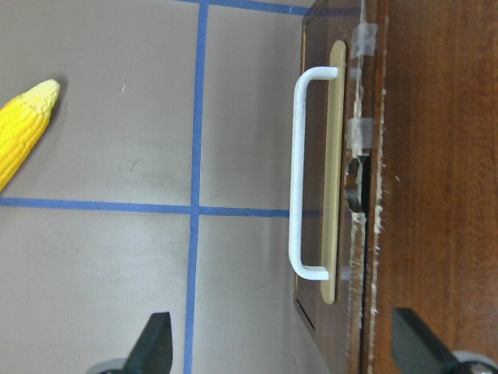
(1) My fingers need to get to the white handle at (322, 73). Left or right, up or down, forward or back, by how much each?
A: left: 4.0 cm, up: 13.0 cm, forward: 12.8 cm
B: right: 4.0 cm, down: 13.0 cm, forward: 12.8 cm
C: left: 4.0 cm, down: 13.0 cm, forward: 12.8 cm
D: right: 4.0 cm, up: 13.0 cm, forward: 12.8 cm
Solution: D
